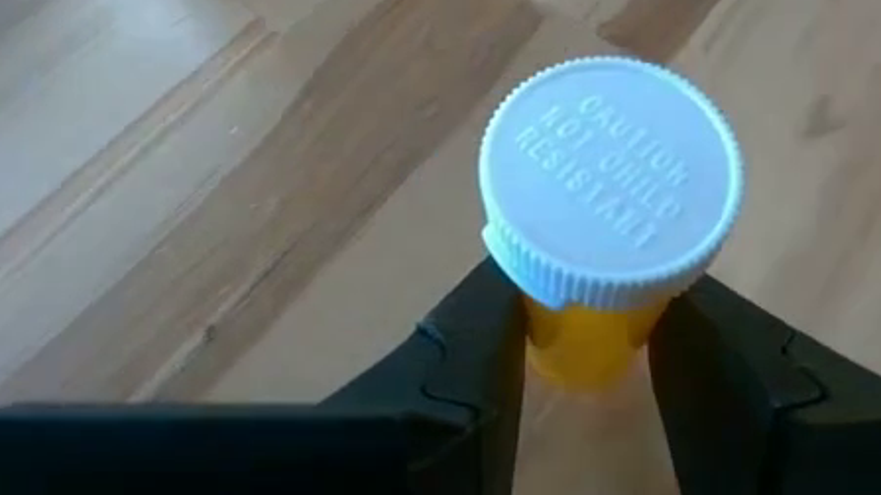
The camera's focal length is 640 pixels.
[request] For the white cap, is its width over 10mm? Reply YES or NO.
[reply] YES
[request] depth of the white cap
Report lengths in millimetres. A rough figure will do.
[reply] 63mm
